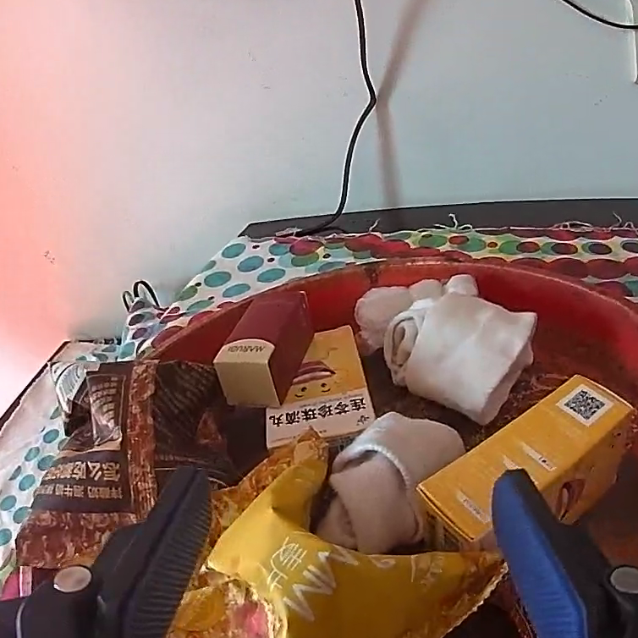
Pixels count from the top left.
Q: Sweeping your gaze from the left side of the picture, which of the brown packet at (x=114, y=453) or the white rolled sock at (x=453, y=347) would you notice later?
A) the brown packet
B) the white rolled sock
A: B) the white rolled sock
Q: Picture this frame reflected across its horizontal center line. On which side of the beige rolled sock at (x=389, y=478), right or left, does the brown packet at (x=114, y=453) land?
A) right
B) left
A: B) left
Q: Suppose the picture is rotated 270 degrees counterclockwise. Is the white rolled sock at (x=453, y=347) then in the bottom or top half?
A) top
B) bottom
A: B) bottom
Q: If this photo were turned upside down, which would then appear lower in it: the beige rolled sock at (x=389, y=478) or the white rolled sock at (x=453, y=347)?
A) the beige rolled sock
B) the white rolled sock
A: B) the white rolled sock
